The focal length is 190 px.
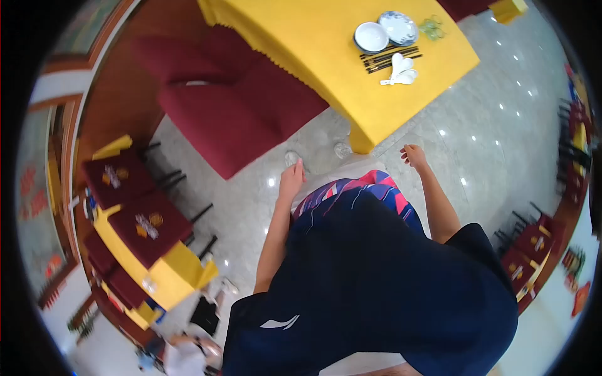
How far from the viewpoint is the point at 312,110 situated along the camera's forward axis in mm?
908

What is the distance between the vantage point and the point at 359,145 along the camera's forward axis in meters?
0.875

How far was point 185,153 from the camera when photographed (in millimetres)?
1451

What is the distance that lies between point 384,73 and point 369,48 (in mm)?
119

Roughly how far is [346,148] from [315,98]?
0.539 m

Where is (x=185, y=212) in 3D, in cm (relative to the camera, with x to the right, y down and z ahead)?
(-112.2, 17.4, 143.9)

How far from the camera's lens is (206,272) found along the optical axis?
45.46 inches

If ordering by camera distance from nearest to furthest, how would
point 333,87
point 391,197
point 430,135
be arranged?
point 391,197 → point 333,87 → point 430,135

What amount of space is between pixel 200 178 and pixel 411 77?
169.7 cm

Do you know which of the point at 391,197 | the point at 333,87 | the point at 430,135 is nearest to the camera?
the point at 391,197

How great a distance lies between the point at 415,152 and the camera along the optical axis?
0.548m

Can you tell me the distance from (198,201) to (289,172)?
1.357 metres

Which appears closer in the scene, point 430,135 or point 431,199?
point 431,199

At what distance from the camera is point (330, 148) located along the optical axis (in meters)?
1.398

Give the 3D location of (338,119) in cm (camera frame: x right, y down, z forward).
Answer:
(20.1, -54.7, 135.9)

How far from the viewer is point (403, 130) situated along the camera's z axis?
1318 mm

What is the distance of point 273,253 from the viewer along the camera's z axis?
1.487ft

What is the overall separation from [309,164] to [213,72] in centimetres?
99.1

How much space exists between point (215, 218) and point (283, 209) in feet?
4.602

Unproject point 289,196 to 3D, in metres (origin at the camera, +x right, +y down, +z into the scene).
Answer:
(-0.059, 0.011, 0.528)

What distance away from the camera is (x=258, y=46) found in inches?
29.15
